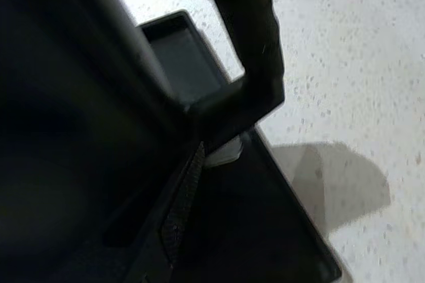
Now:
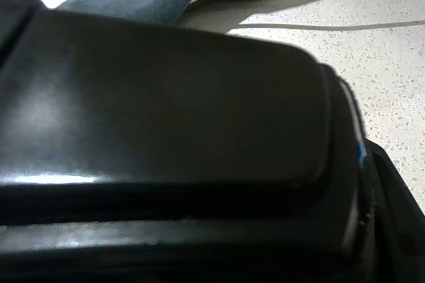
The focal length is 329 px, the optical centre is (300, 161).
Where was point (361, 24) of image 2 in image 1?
out of view
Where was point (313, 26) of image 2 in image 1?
out of view
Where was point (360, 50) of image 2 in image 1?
out of view
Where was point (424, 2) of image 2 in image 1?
out of view
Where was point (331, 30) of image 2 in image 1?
out of view
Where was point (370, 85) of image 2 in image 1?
out of view
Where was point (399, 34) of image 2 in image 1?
out of view
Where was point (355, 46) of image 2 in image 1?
out of view
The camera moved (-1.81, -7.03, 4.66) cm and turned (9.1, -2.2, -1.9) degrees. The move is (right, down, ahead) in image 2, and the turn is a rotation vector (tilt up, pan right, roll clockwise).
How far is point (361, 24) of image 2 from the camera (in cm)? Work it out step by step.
Match in image 1: out of view, so can't triangulate
Estimated depth ≈ 36.9 cm
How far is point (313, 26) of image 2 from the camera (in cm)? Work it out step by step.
Match in image 1: out of view, so can't triangulate
Estimated depth ≈ 35.3 cm
